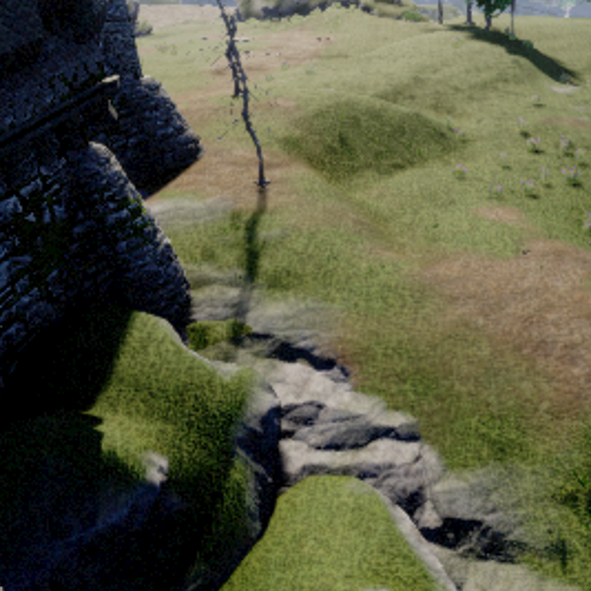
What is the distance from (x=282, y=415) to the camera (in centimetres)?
1853

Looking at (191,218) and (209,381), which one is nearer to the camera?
(209,381)

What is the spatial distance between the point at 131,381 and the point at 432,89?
86.9 feet

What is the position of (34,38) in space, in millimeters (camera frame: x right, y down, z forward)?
(-5242, -5311, 14890)

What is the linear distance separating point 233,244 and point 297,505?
9343 millimetres

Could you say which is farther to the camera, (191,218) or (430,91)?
(430,91)

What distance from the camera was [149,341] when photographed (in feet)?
60.5

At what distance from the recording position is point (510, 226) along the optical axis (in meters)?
24.0

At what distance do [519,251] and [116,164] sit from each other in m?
12.4

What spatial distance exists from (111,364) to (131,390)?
3.05 feet

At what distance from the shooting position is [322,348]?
19749 millimetres

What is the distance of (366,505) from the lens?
1563cm

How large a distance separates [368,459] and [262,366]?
380 centimetres

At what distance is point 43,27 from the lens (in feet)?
49.3

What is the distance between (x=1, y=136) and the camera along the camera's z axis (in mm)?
15682

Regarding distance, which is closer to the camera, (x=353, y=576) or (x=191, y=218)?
(x=353, y=576)

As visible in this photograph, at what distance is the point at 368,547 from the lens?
14.4 meters

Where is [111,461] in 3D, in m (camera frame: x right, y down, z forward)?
(-3.36, 2.97, 15.80)

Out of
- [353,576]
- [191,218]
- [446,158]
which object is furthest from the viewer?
[446,158]

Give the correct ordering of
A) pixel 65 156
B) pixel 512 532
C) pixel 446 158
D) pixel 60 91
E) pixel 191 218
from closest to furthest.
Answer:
pixel 512 532 → pixel 60 91 → pixel 65 156 → pixel 191 218 → pixel 446 158

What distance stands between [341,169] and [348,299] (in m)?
10.2

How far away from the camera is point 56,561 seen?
15.5 metres

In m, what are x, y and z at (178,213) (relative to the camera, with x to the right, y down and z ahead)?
(-3.81, -2.96, 25.10)
